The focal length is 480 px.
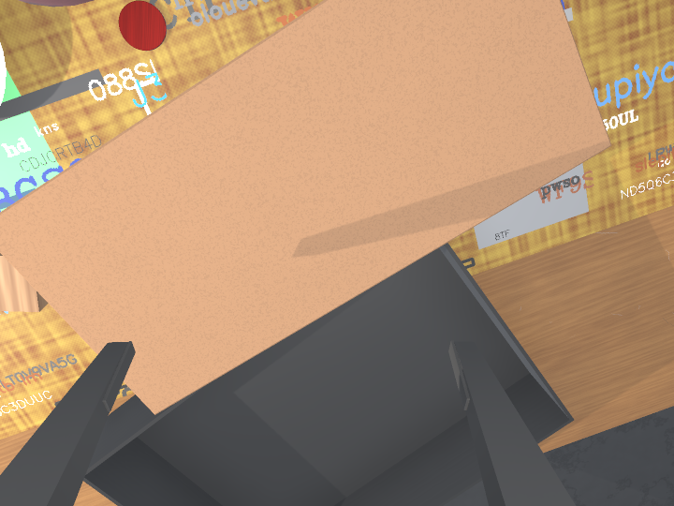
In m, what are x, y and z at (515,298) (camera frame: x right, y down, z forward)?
(0.119, 0.030, 0.318)

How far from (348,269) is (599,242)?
0.205 metres

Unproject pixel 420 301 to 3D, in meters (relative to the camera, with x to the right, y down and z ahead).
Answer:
(0.054, 0.031, 0.304)

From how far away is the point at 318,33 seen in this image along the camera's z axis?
0.161m

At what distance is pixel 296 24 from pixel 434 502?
0.285m

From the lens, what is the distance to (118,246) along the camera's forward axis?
17.8 cm

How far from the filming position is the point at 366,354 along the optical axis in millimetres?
313

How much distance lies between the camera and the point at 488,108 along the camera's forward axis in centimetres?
17.6

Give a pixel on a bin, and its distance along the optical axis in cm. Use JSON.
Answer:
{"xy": [334, 409], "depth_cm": 32.5}

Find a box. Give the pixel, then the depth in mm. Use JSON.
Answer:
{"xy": [303, 179], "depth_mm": 177}

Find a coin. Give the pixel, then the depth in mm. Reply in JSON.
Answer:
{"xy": [142, 25], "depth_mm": 235}

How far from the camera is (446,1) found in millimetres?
162

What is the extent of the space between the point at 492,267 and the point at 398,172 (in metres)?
0.151

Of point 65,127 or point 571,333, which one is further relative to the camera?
point 571,333

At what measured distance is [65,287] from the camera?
0.181 meters

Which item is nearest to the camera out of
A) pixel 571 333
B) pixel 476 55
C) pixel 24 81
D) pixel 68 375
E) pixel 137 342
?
pixel 476 55

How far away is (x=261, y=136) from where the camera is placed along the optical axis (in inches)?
6.71

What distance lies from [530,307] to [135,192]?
25.9 cm

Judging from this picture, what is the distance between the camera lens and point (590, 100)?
179 millimetres

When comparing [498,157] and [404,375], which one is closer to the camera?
[498,157]
